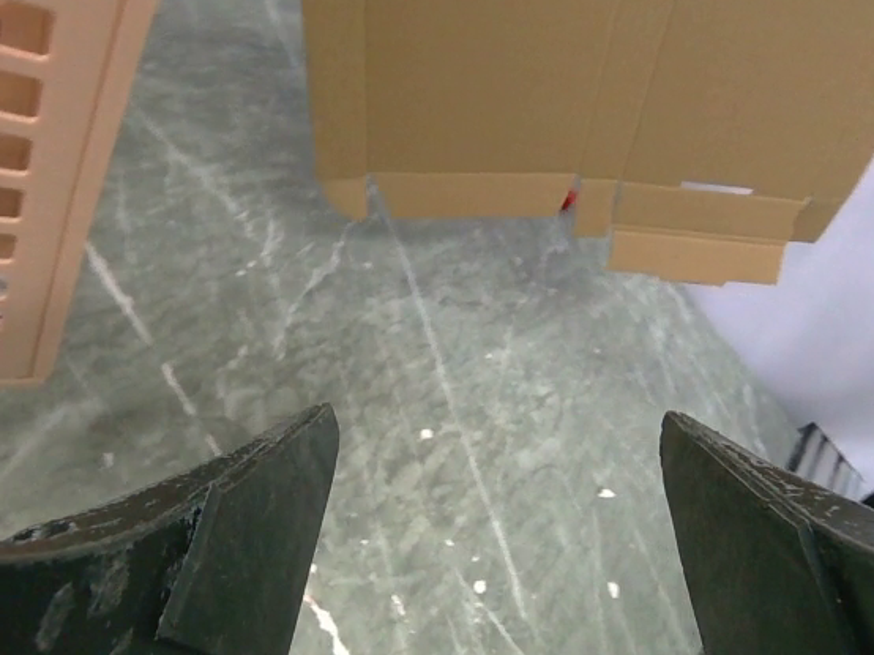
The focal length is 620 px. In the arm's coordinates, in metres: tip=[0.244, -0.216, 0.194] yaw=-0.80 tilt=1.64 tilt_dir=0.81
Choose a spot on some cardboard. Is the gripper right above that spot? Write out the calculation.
Cardboard: at (723, 97)
Spot straight below the gripper: (256, 643)
Error right in the image ≈ 0.112 m
Error up in the image ≈ 0.249 m
Image right, in the arm's axes = (cos(yaw), sin(yaw)) = (cos(-0.80), sin(-0.80)) = (0.697, -0.717)
Image up, in the arm's axes = (-sin(yaw), cos(yaw)) = (0.717, 0.697)
Move = error right × image right + error up × image up = 0.112 × (0.697, -0.717) + 0.249 × (0.717, 0.697) = (0.257, 0.093) m
Target = tip + move = (0.244, -0.216) + (0.257, 0.093) = (0.501, -0.123) m
Distance to move = √(0.257² + 0.093²) = 0.273 m
Lined up (within 0.02 m)? 0.273 ≥ 0.02, so no
